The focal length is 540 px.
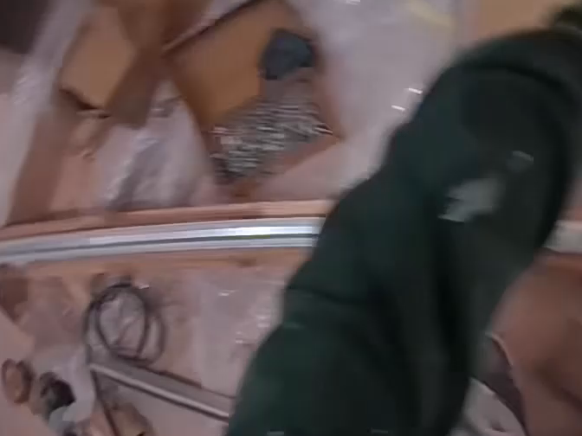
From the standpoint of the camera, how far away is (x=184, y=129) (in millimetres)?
744

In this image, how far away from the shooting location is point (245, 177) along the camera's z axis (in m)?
0.709

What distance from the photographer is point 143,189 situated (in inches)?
29.77

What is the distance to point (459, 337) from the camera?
0.749 ft

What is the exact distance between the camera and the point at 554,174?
0.230m

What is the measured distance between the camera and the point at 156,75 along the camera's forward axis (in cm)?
69.0

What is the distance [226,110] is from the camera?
71.8cm

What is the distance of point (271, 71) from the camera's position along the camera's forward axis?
0.696m

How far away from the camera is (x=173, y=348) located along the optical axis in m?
0.784
